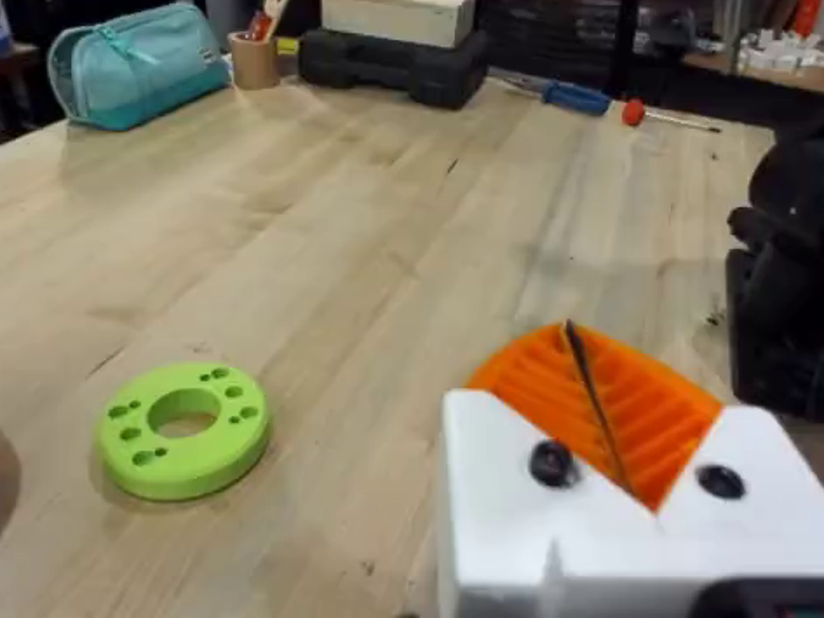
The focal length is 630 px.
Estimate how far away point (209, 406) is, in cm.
35.7
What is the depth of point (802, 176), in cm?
38.2
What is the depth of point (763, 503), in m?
0.106
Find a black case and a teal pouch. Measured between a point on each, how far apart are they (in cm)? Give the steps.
Black case: at (392, 56), depth ≈ 81.8 cm
Teal pouch: at (133, 65), depth ≈ 67.7 cm
Offset across the image ≈ 28.0 cm
Depth offset = 81.8 - 67.7 = 14.1 cm
Total distance = √(offset across the image² + depth offset²) = √(28.0² + 14.1²) = 31.3 cm
